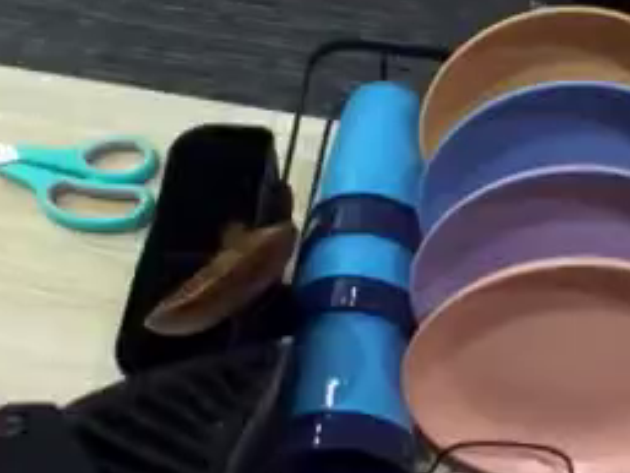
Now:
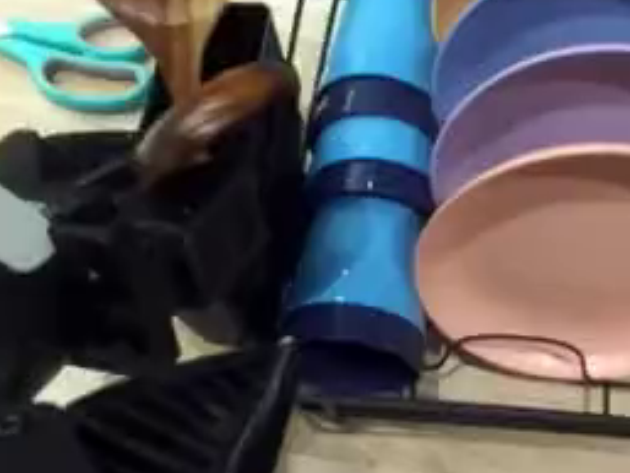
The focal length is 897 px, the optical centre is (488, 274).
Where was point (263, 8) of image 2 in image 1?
[264, 132]
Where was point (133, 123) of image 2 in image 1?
[136, 242]
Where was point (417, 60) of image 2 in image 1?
[405, 177]
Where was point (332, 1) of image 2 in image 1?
[325, 124]
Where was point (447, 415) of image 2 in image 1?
out of view
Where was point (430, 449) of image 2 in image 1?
out of view
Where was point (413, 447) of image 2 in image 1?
out of view
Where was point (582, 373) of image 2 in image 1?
out of view
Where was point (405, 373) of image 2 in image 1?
out of view
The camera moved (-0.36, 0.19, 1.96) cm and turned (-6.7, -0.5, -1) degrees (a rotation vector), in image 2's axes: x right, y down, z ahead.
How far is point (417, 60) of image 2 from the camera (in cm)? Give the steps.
Same point in image 1: (405, 177)
Lens distortion: small
Without the rotation = (405, 177) rotated by (6.7, 0.5, 1) degrees = (414, 68)
Disparity in y = 68 - 60 = 8 px, too small to triangulate
Depth by eye: about 50.9 cm
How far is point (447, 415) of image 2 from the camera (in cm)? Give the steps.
Same point in image 1: out of view, so can't triangulate
Depth by eye: about 50.8 cm
